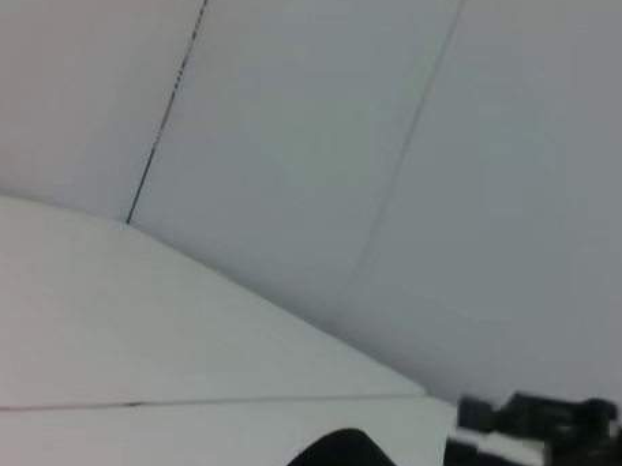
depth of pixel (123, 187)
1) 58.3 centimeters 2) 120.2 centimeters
2)
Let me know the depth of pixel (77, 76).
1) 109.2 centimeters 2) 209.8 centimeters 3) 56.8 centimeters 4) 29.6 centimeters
1)
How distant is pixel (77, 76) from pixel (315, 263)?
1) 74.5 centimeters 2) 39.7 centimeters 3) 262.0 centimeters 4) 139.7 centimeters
2)
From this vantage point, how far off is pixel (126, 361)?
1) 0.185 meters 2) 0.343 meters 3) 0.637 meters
3)
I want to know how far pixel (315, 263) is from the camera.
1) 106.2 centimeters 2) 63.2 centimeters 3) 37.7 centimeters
1)
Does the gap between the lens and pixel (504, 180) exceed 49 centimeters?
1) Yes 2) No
1)
